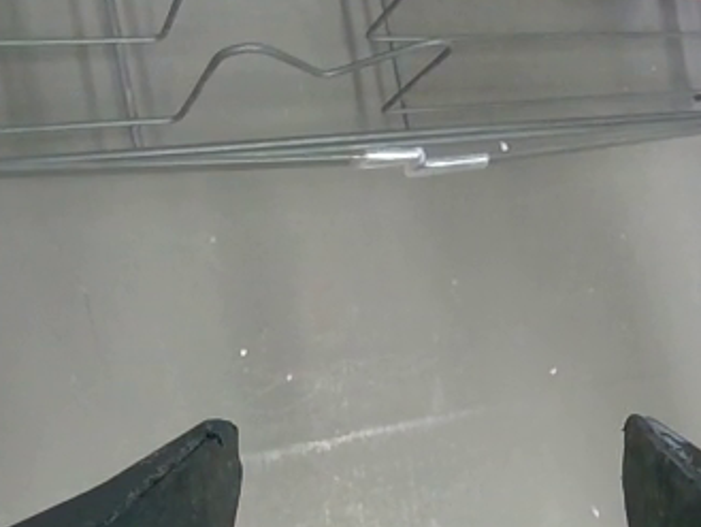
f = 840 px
**Estimate the camera's range to point 141,141. Round it. Write numbers in words.**
Thirty-three centimetres

**From this vantage point, how far off is point 542,195? Round it. Write numbers in words.**
Thirty-nine centimetres

**What's the z-distance of point 203,333 from the camera? Round it. Write numbers in words.**
Thirty-three centimetres

**Depth to point 171,310, please. Round it. Write numbers in words.**
Thirty-two centimetres

**Can you tell how far point 284,402 is from the camera? Round it. Write numbers in words.**
Thirty-three centimetres

